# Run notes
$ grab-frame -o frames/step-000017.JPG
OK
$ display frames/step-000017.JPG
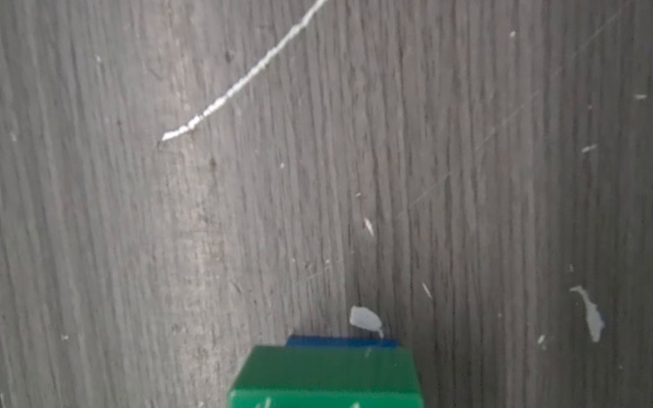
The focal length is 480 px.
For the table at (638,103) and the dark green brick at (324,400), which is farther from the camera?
The table.

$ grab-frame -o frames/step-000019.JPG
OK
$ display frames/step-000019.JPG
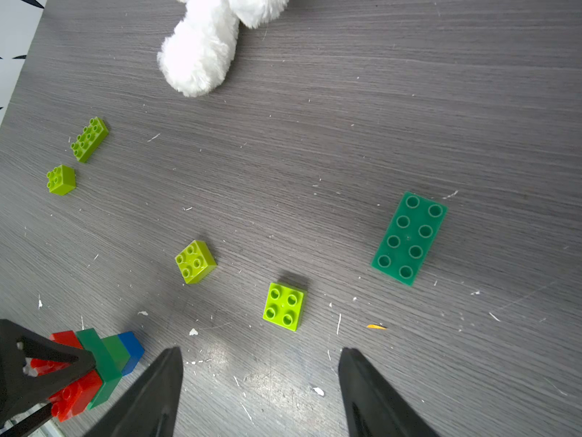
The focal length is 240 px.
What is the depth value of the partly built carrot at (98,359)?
Roughly 225 millimeters.

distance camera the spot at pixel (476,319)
Roughly 199 millimeters.

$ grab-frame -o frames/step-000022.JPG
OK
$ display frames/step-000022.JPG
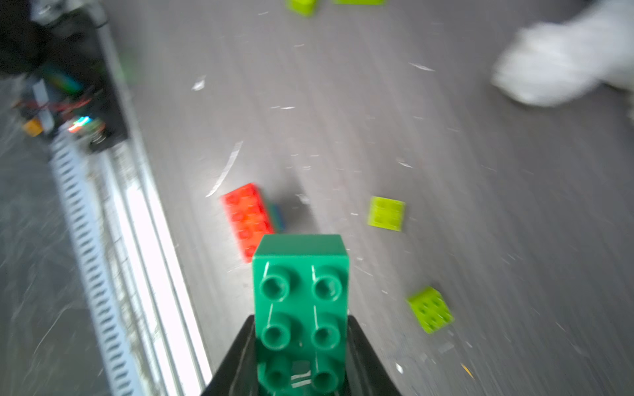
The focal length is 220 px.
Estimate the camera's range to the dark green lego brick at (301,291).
Roughly 69 millimeters.

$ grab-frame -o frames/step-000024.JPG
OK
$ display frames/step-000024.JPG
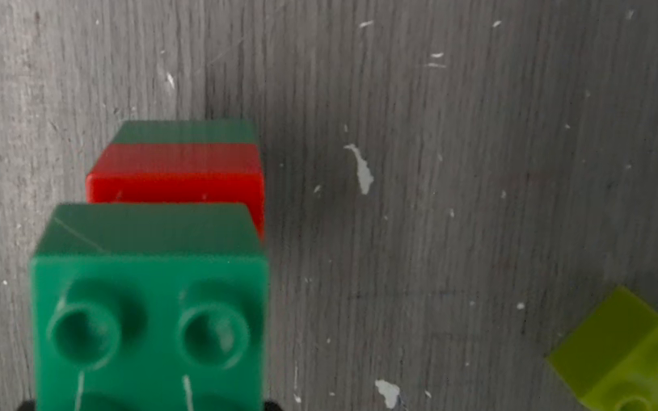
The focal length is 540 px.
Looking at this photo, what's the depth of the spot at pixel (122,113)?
Roughly 159 millimeters.

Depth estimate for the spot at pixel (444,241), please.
Roughly 190 millimeters.

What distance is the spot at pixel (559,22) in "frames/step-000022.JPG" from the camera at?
Roughly 265 millimeters.

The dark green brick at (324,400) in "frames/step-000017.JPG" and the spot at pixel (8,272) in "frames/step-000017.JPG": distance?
Roughly 117 millimeters.

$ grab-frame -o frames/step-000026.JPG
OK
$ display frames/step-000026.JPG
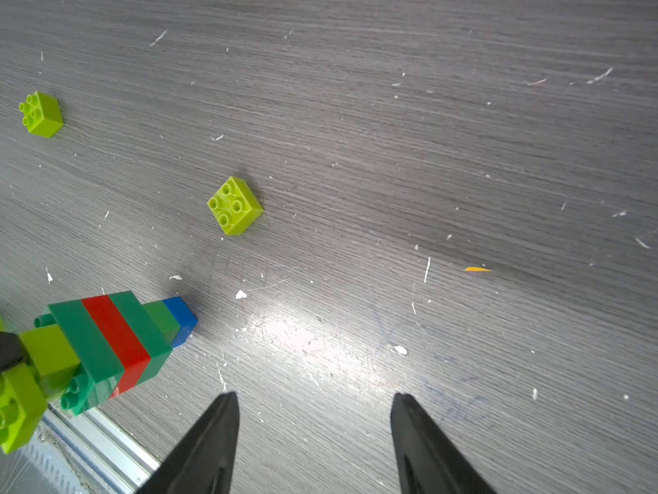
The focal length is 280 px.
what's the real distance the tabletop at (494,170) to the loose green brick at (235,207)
Roughly 185 millimeters.

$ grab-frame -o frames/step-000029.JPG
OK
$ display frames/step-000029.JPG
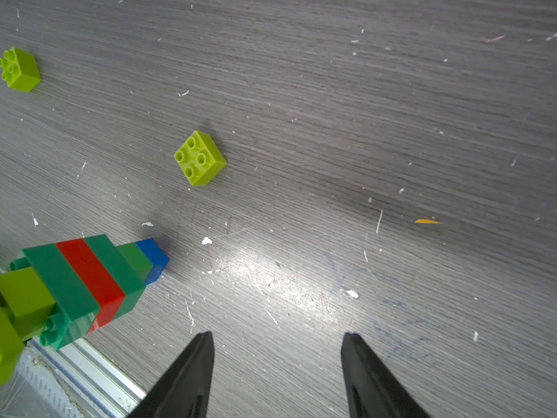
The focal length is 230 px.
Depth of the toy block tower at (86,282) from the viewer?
Roughly 179 millimeters.

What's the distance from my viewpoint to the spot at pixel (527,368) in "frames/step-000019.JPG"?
Roughly 187 millimeters.

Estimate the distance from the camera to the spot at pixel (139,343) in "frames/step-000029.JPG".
Roughly 278 millimeters.

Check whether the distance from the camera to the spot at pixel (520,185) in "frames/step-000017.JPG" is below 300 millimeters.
Yes.

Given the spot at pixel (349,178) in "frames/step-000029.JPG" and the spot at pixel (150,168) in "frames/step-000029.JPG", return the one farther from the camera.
The spot at pixel (150,168) in "frames/step-000029.JPG".

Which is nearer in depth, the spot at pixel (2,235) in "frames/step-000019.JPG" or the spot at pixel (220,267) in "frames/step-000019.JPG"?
The spot at pixel (220,267) in "frames/step-000019.JPG".

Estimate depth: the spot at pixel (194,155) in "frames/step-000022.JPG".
Roughly 301 millimeters.

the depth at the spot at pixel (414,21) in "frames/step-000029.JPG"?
Roughly 154 millimeters.

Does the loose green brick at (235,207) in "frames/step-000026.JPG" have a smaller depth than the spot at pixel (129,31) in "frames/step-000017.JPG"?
No.

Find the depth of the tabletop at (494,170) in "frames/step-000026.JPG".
Roughly 178 millimeters.

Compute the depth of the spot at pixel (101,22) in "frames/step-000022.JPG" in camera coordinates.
Roughly 333 millimeters.

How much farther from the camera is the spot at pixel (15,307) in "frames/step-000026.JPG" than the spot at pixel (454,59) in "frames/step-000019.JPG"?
138 millimeters.

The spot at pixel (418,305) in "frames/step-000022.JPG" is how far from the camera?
Roughly 237 millimeters.

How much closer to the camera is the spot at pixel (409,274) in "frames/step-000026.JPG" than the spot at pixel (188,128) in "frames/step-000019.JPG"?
116 millimeters.

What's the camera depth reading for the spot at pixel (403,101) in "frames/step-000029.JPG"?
Roughly 160 millimeters.

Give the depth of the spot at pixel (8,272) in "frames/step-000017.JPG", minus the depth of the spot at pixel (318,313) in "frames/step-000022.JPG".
74 millimeters.

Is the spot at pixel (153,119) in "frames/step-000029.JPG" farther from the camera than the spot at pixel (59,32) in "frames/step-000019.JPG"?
No.

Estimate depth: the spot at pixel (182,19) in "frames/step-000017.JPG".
Roughly 129 millimeters.

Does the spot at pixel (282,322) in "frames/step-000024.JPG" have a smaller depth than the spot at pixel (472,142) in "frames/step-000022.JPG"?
Yes.

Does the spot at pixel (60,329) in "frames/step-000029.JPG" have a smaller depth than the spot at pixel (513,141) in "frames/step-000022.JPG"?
Yes.

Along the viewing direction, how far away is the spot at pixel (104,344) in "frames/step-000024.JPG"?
Roughly 67 millimeters.

